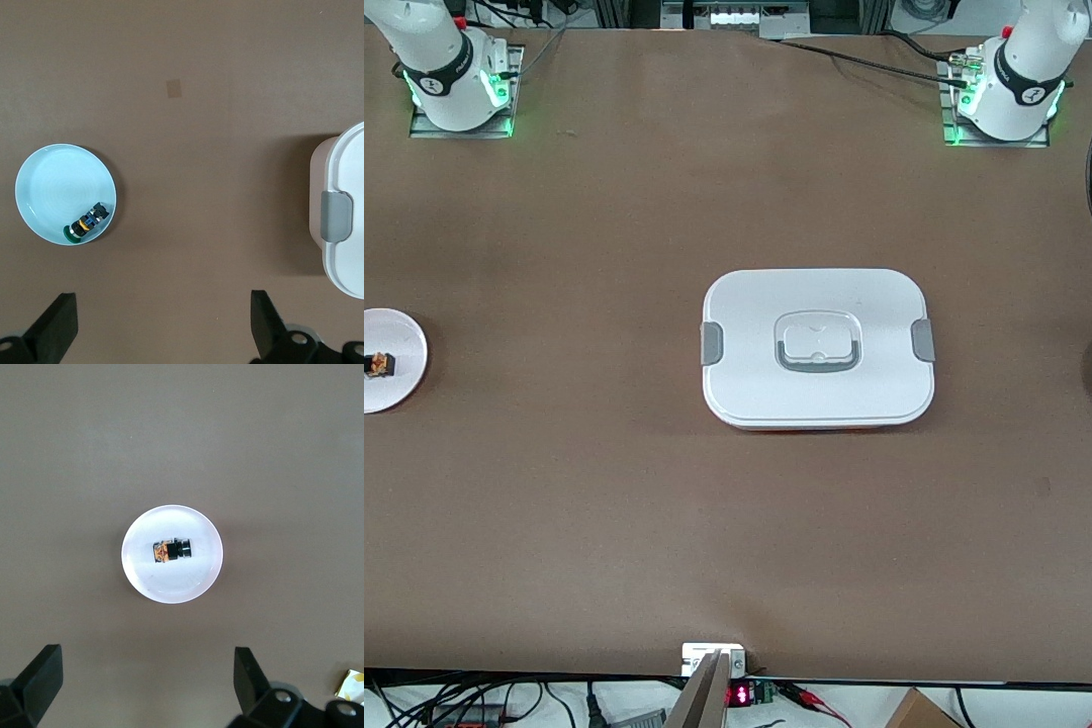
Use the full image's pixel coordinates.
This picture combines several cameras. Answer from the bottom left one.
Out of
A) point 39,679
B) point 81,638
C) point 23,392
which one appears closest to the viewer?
point 39,679

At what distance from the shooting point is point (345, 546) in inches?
22.43

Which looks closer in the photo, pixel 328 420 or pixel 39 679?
pixel 39 679

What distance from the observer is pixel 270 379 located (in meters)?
0.501

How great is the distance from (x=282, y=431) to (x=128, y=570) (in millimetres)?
367

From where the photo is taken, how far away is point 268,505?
1.787 ft

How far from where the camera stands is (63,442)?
19.61 inches

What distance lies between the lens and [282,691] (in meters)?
0.109

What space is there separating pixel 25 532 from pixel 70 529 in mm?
82

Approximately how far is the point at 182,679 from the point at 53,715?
0.937 ft

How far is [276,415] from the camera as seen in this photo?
51.3 cm

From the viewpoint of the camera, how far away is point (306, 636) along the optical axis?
604mm

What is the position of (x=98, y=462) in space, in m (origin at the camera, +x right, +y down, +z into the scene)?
(-0.147, -0.147, 0.509)

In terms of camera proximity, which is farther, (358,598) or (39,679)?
(358,598)

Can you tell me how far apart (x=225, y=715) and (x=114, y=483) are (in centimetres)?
53.4

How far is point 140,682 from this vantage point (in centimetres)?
60.1

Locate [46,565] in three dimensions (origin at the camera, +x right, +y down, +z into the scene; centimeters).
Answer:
(-25.5, 3.6, 53.9)
